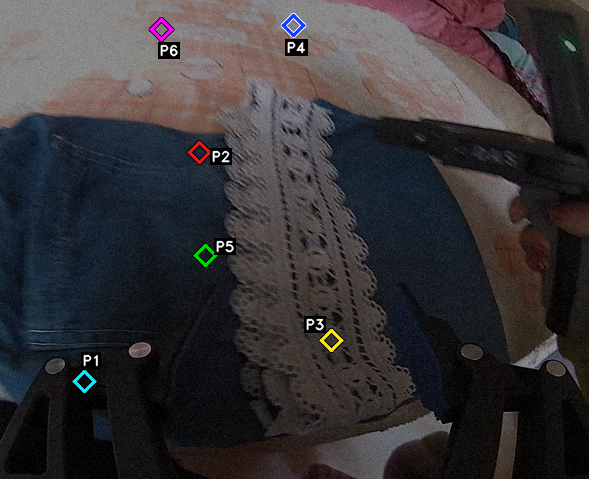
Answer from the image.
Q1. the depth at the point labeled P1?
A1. Approx. 2.6 inches

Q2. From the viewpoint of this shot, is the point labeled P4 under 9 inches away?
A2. No

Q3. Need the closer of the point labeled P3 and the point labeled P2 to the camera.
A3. The point labeled P3

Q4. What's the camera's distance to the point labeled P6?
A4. Approx. 11.3 inches

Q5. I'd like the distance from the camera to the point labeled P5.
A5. Approx. 5.5 inches

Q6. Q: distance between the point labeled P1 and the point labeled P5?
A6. Approx. 3.3 inches

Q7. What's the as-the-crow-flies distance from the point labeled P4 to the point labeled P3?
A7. Approx. 17.7 inches

